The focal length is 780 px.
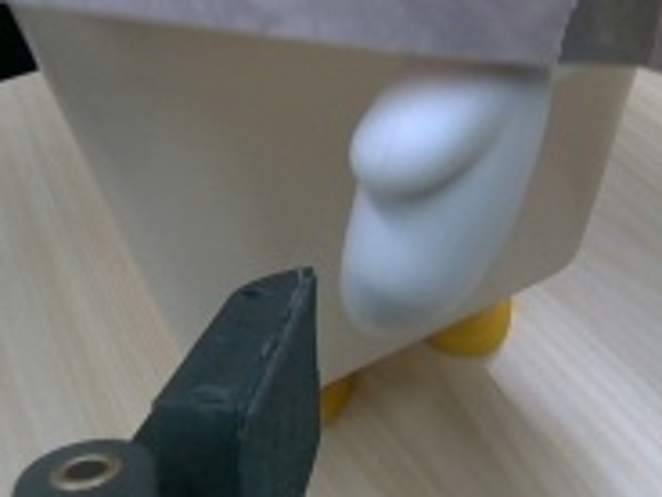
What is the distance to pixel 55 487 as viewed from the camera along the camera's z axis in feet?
0.219

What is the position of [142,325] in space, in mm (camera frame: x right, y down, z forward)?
(-78, 33, 340)

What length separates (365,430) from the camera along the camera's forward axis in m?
0.298

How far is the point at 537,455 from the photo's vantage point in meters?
0.283

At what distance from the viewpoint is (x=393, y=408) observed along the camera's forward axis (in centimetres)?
30.3

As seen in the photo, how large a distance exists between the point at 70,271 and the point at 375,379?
149 mm

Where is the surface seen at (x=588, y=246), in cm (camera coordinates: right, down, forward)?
(12.0, -0.1, 35.2)

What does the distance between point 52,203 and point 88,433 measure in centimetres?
13.4

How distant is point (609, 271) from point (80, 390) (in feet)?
0.750

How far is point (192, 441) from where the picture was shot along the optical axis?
0.072 metres

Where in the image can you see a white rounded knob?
(429, 199)

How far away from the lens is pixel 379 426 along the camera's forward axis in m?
0.299

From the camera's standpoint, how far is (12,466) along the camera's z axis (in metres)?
0.301

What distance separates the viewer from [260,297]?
0.094 m

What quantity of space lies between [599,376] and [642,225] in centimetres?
9.3

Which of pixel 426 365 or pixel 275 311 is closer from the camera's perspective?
pixel 275 311
